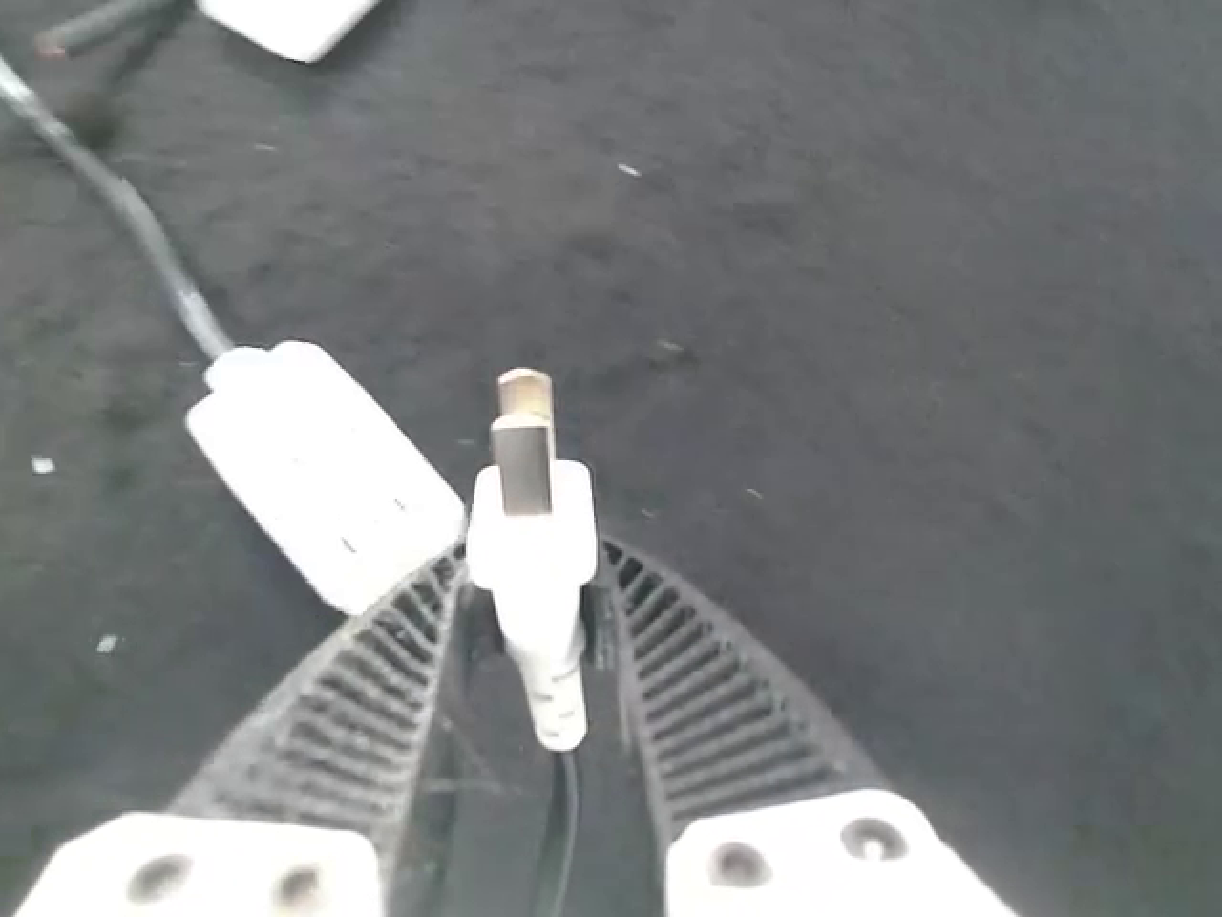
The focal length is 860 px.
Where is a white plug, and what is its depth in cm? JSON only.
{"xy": [531, 539], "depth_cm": 11.0}
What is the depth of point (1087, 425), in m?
0.199
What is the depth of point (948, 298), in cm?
20.5
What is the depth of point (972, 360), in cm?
20.1
